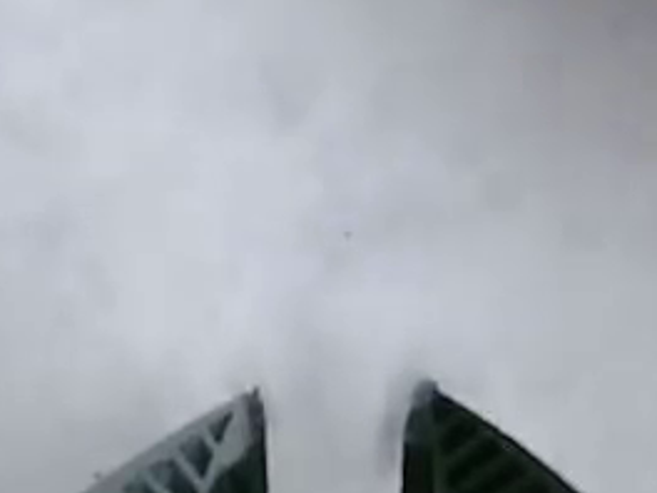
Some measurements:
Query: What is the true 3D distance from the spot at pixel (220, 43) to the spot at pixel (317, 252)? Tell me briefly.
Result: Best guess: 3.6 cm.
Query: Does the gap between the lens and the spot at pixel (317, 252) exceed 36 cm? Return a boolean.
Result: False
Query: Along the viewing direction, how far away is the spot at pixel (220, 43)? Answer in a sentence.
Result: The depth is 16.4 cm.
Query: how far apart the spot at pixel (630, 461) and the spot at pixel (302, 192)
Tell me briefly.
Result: Looks like 5.5 cm.
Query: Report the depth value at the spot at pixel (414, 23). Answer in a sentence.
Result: That's 15.5 cm.
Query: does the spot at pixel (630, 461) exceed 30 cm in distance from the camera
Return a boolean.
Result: False
